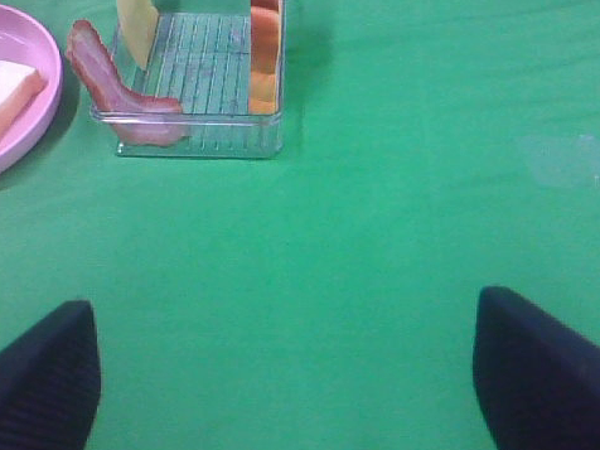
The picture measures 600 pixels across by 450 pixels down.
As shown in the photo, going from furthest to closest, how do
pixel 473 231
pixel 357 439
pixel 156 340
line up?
1. pixel 473 231
2. pixel 156 340
3. pixel 357 439

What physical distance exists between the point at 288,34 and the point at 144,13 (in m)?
0.126

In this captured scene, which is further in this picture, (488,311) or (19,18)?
(19,18)

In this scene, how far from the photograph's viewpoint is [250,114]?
44.3 cm

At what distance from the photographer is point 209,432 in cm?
35.4

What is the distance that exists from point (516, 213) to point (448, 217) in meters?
0.047

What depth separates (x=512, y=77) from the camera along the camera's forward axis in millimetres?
525

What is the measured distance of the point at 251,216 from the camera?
0.437 meters

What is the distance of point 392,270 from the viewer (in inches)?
16.33

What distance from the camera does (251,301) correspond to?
39.9 cm

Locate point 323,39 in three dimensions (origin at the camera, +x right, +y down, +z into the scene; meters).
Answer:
(0.021, -0.164, 0.548)

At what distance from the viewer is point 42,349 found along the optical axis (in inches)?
3.77

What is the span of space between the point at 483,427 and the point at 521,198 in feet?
0.553

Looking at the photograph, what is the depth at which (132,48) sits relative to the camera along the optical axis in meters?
0.500

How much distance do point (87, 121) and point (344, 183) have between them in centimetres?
20.7

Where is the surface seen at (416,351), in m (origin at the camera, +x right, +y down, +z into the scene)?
(0.069, 0.074, 0.384)

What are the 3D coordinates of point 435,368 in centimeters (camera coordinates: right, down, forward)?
(7.8, 8.3, 37.8)

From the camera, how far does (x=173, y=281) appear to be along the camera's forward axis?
1.332 feet

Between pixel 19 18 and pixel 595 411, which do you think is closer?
pixel 595 411

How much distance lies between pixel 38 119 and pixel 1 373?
399 millimetres

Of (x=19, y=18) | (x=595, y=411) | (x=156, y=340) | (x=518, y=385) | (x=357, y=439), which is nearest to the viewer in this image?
(x=595, y=411)

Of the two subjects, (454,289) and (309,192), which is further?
(309,192)

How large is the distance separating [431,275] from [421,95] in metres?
0.169
